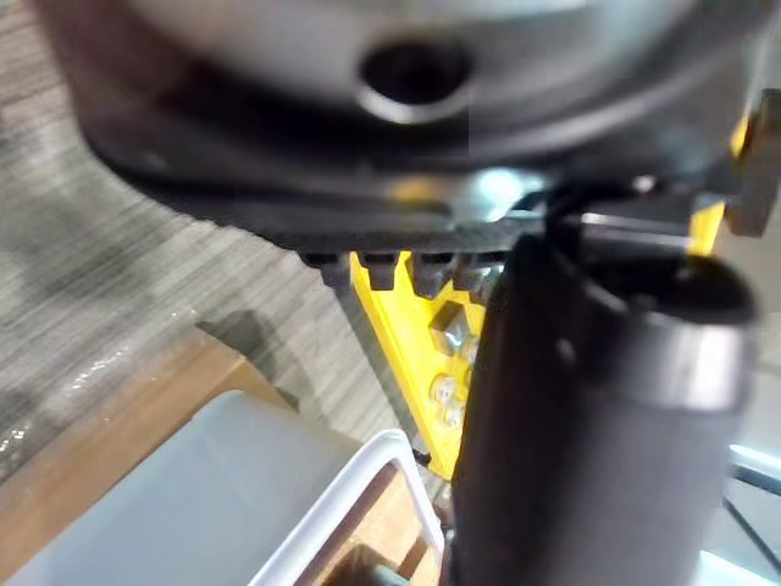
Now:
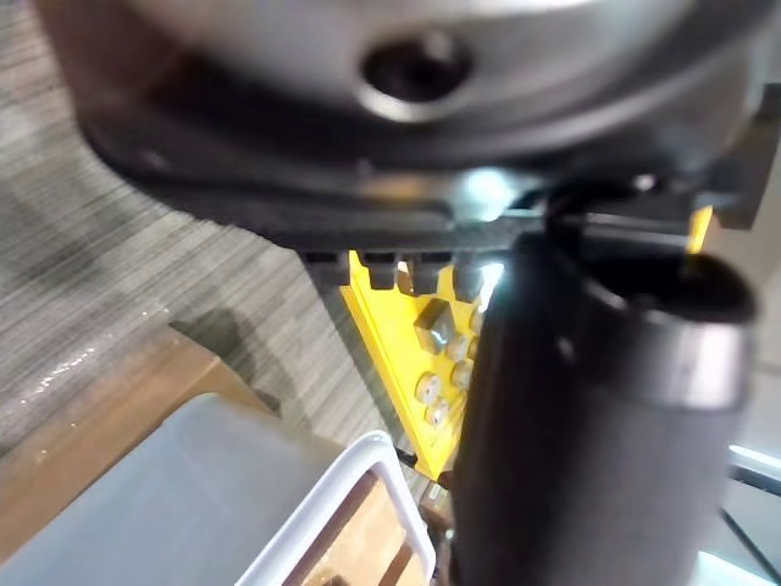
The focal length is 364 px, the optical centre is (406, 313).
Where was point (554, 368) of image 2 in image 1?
on the gripper
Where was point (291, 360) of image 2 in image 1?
[309, 360]
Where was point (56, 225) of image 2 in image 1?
[95, 232]
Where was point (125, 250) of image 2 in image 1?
[156, 255]
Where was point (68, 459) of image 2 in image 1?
[104, 451]
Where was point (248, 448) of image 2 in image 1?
[272, 442]
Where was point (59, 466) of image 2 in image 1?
[95, 458]
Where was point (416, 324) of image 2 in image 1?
[431, 325]
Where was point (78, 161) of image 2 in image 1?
hidden
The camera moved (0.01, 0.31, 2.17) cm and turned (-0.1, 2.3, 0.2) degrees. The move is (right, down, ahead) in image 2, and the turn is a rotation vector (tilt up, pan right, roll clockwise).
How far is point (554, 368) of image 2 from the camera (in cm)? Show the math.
In image 1: it moves with the camera, so can't triangulate
Estimated depth ≈ 4.7 cm
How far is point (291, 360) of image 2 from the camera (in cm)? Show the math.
In image 1: (309, 360)
Lens distortion: small
Without the rotation = (309, 360) rotated by (0.1, -2.3, -0.2) degrees = (293, 360)
Shift in x = 293 - 291 = 2 px, too small to triangulate
Estimated depth ≈ 99.6 cm
